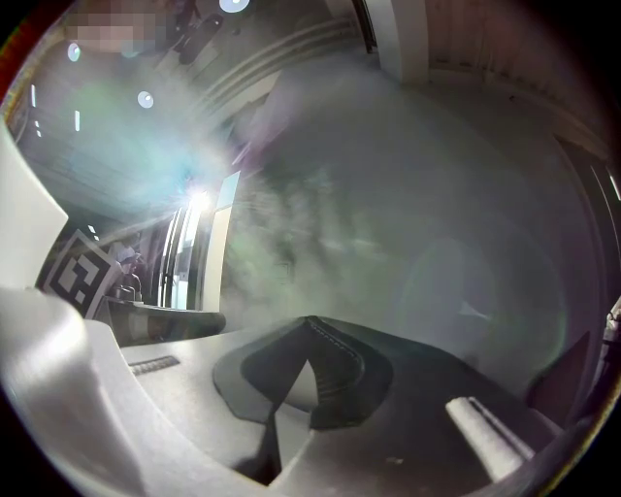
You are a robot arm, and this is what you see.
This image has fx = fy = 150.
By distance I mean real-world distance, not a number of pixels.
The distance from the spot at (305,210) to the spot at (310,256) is 19.7cm.
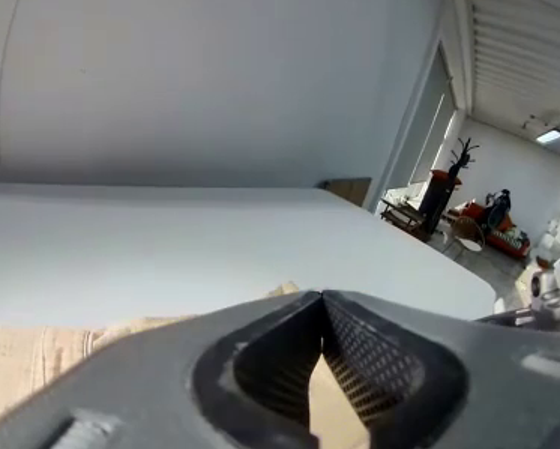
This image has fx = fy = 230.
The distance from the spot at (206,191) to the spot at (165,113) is 20.5cm.
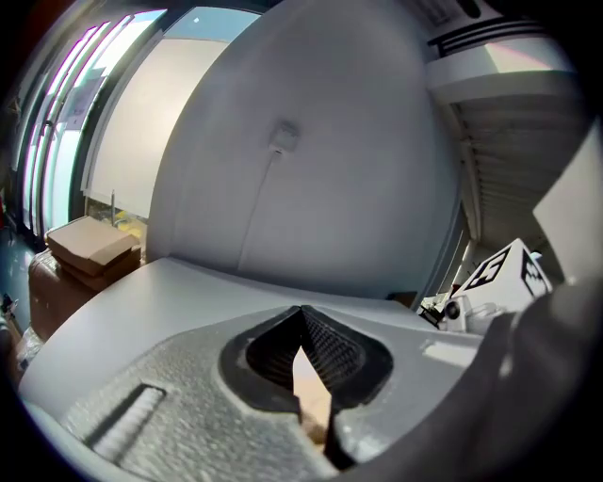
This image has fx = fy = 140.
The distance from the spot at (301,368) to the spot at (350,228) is 57.2cm.
